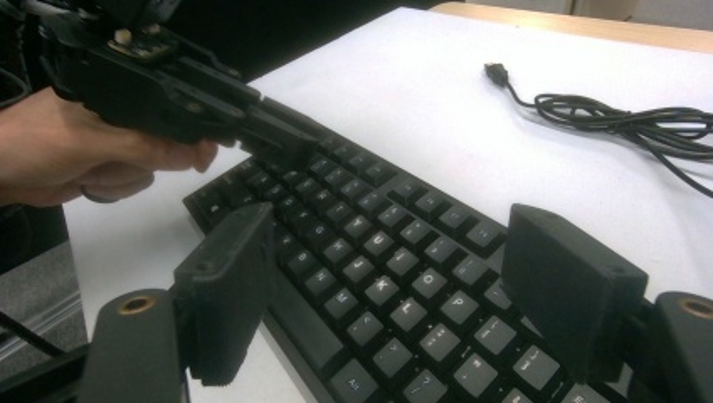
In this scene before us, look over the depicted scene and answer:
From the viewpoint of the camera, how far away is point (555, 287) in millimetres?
79

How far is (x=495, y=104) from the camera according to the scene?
316 mm

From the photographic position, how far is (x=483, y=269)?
0.178 metres

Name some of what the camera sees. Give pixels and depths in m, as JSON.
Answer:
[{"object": "keys", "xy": [379, 244], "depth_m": 0.203}]

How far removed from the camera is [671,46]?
0.353 meters

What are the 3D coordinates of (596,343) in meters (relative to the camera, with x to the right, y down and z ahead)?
(0.045, 0.027, 0.068)

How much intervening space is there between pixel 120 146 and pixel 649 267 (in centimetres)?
28.2

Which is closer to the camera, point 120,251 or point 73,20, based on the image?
point 73,20

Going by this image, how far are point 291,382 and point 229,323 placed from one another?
127 mm

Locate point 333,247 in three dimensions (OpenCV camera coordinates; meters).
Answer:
(-0.013, 0.026, 0.209)

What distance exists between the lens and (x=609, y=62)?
328 mm

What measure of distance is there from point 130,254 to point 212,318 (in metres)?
0.248

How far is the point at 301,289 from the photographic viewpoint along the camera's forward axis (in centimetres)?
20.0

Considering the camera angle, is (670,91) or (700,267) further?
(670,91)

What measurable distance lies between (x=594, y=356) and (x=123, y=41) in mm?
221

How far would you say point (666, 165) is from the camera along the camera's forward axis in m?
0.221

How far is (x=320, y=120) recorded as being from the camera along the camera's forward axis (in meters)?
0.356

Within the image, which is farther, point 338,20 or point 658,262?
point 338,20
